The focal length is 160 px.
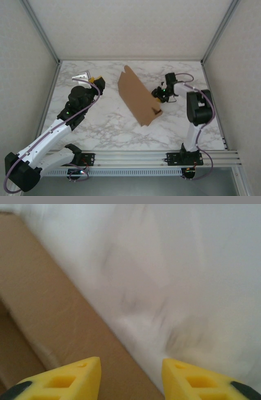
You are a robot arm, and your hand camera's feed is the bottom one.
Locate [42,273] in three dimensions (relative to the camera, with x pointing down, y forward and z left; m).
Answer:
(-0.023, 0.123, 0.068)

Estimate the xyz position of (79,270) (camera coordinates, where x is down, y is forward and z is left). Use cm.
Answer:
(-2.4, 11.9, 3.8)

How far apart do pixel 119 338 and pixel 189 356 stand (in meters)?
0.05

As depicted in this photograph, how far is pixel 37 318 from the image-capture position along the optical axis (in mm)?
107

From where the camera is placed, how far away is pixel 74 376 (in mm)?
69

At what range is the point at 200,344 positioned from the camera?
8.5 cm

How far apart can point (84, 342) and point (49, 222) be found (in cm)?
9.2

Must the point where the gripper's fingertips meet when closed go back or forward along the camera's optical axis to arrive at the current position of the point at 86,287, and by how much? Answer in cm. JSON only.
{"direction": "forward", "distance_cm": 2.8}

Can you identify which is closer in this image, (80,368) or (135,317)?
(80,368)

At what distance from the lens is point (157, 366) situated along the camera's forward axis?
10.9 centimetres

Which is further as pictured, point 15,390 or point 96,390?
point 96,390

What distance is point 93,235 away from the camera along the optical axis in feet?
0.33

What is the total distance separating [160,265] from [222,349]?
0.05 metres

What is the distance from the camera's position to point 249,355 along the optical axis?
0.07 meters

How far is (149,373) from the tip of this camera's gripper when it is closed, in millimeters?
29

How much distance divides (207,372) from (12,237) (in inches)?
6.46

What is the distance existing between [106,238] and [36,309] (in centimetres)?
6.7

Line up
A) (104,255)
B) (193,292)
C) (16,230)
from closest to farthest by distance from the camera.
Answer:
(193,292) → (104,255) → (16,230)

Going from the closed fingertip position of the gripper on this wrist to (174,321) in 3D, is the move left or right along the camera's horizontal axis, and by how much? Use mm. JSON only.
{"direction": "right", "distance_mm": 24}

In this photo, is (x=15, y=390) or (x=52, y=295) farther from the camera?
(x=52, y=295)

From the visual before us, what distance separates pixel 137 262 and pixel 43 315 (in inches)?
2.89

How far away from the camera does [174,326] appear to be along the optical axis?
0.09 m

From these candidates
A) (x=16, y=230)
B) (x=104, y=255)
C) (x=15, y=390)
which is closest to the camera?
(x=15, y=390)

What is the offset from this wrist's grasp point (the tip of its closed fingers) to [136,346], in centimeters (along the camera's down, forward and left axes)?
(-0.6, 2.0, -0.4)

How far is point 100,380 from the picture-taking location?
0.308ft

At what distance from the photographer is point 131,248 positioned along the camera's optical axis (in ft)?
0.29

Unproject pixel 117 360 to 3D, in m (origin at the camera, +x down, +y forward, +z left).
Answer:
(0.040, 0.112, 0.009)
